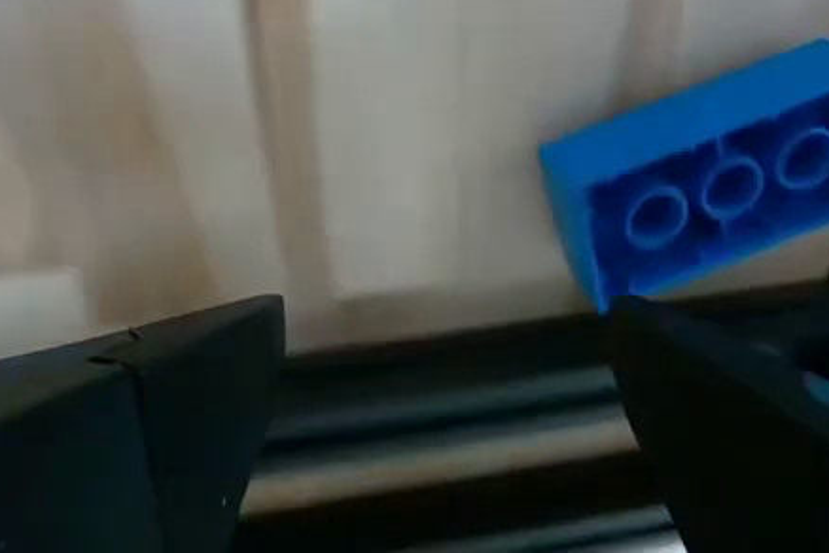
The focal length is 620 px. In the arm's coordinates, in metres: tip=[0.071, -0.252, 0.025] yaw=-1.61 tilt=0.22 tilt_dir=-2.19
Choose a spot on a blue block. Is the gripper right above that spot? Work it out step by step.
Blue block: pixel (754, 158)
Going straight down, the gripper lands at: (410, 234)
Offset right in the picture ≈ 0.065 m
Offset up in the picture ≈ 0.023 m
Picture right, in the arm's axes = (cos(yaw), sin(yaw)) = (cos(-1.61), sin(-1.61)) = (-0.039, -0.999)
Picture up, in the arm's axes = (-sin(yaw), cos(yaw)) = (0.999, -0.039)
Move = offset right × picture right + offset up × picture up = 0.065 × (-0.039, -0.999) + 0.023 × (0.999, -0.039) = (0.020, -0.066) m
New position = tip + move = (0.071, -0.252) + (0.020, -0.066) = (0.091, -0.318) m
Length of the move = √(0.020² + (-0.066)²) = 0.069 m
Lined up (within 0.02 m)? 0.069 ≥ 0.02, so no
